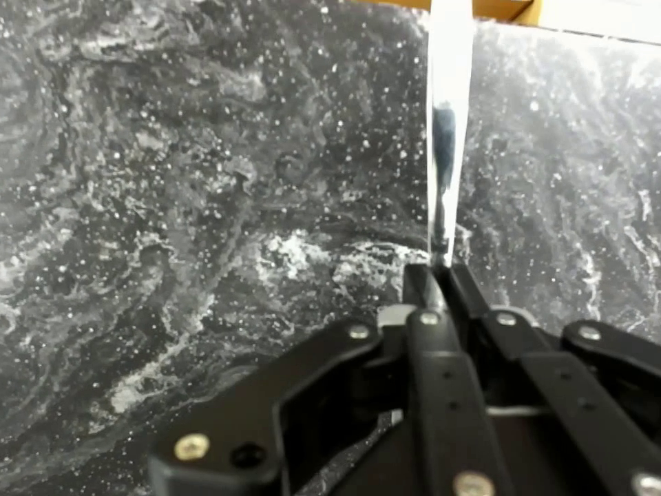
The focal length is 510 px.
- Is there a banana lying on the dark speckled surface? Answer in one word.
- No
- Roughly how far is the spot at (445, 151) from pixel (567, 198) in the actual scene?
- 7.7 centimetres
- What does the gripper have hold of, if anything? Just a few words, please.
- A thin, shiny silver object
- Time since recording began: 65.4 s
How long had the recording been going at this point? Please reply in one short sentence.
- The recording had been going for 65.4 s.
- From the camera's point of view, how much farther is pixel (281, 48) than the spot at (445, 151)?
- 4.6 centimetres
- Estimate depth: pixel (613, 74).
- 19.1 centimetres
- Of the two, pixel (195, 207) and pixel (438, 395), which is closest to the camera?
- pixel (438, 395)
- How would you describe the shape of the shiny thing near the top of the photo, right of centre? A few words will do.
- Long, narrow and tapering
